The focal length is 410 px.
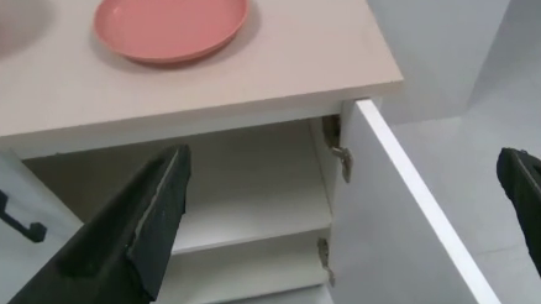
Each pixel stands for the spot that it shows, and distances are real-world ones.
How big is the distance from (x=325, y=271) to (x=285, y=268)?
0.320ft

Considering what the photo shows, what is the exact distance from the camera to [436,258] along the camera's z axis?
14.07 inches

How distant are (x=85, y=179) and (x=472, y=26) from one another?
3.605 ft

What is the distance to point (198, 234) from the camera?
2.480ft

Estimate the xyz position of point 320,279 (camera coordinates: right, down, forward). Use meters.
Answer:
(0.124, 0.313, 0.969)

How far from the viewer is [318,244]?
925 millimetres

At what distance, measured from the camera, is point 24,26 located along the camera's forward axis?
0.516 metres

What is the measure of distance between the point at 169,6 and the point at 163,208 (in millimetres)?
478

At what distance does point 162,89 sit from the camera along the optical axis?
1.453 feet

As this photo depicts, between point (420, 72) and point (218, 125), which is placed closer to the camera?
point (218, 125)

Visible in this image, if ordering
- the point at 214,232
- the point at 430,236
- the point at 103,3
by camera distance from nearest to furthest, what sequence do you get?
the point at 430,236
the point at 103,3
the point at 214,232

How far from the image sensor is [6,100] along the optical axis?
446 millimetres

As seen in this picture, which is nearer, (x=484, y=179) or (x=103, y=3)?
(x=103, y=3)

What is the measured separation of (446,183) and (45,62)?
3.600ft

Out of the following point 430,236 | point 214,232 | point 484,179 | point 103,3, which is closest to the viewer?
point 430,236

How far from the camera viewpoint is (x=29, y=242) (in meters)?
0.630

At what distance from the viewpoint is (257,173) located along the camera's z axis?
2.699 feet

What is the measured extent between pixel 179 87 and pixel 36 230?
294mm

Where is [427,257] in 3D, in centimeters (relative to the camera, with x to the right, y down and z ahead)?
(15.4, 10.3, 37.5)

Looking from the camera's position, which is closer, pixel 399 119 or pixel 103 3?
pixel 103 3

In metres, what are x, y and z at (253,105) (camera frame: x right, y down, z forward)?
(-0.016, -0.049, 0.436)

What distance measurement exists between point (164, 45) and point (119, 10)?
0.088 m

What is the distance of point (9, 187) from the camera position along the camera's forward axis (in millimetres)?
507
